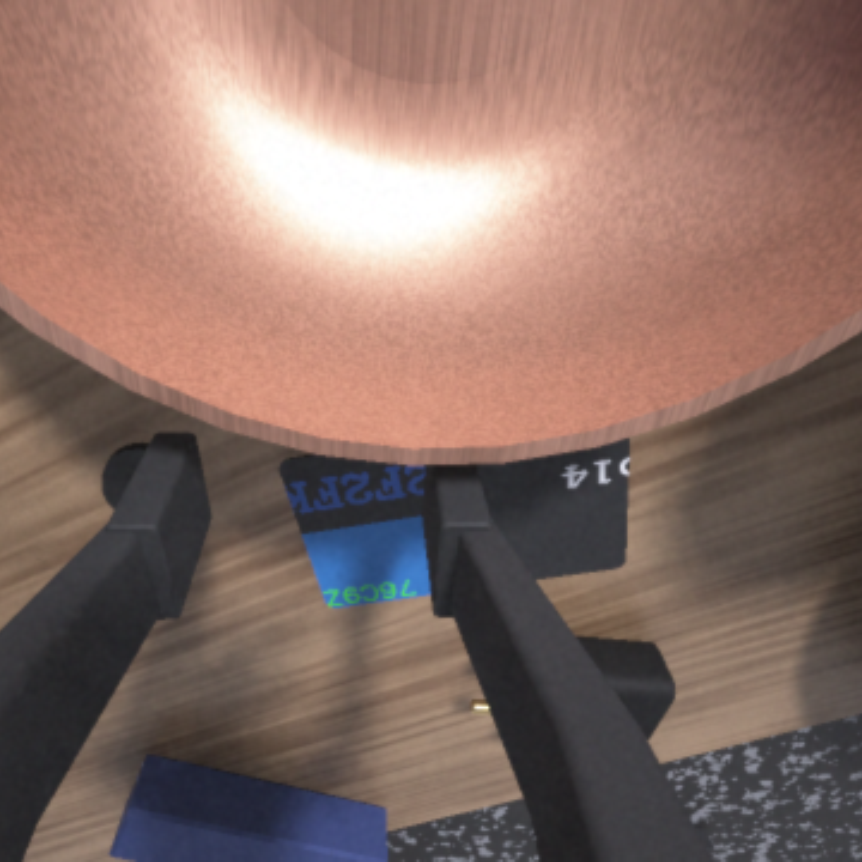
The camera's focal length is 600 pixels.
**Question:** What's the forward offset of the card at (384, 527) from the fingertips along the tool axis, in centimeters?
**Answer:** Close to 2.8 centimeters.

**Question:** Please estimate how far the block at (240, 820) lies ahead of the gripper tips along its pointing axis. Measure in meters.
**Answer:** Approximately 0.010 meters.

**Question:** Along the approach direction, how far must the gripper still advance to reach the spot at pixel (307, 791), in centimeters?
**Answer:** 2.4 centimeters from the fingertips.

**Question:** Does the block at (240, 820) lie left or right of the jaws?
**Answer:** Hmm, left.

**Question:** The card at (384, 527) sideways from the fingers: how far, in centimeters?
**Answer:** 1.4 centimeters to the right, approximately.

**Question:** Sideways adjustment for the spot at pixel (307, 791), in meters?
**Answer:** Best guess: 0.015 meters to the left.

